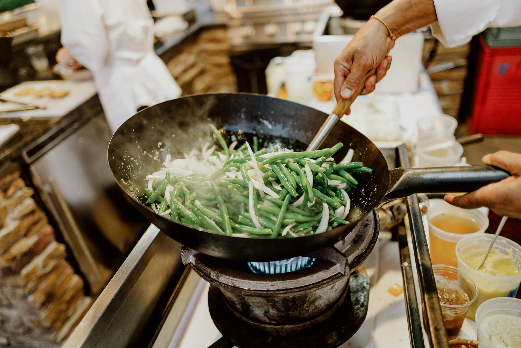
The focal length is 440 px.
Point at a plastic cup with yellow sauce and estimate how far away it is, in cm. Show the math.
Position in the image: (451, 230)
Edges: (430, 258), (472, 209)
Size in pixels = √((472 - 430)² + (258 - 209)²) = 65 px
Actual size ≈ 9.7 cm
Depth = focal length · actual size / size in pixels = 440 · 9.7 / 65 = 65.7 cm
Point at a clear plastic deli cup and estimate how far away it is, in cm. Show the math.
Position in the image: (454, 296)
Edges: (450, 266), (457, 335)
Size in pixels = √((457 - 450)² + (335 - 266)²) = 69 px
Actual size ≈ 8.9 cm
Depth = focal length · actual size / size in pixels = 440 · 8.9 / 69 = 56.8 cm
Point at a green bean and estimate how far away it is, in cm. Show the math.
Position in the image: (304, 154)
Edges: (262, 162), (341, 147)
Size in pixels = √((341 - 262)² + (162 - 147)²) = 80 px
Actual size ≈ 10.7 cm
Depth = focal length · actual size / size in pixels = 440 · 10.7 / 80 = 58.9 cm
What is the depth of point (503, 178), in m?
0.484
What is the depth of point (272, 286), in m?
0.473
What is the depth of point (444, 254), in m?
0.651
